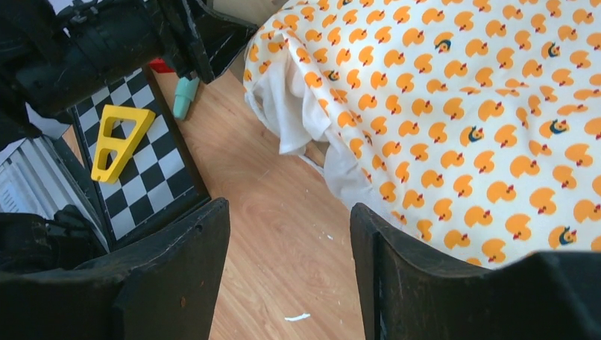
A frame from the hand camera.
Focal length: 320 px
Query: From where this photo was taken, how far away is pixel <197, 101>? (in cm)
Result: 54 cm.
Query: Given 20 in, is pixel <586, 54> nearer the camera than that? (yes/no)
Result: Yes
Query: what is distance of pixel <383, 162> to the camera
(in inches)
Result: 10 in or so.
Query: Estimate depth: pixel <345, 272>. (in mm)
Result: Estimated at 398 mm.
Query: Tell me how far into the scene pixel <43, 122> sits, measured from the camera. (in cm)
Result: It's roughly 64 cm from the lens.
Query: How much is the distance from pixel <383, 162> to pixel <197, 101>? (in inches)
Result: approx 15 in
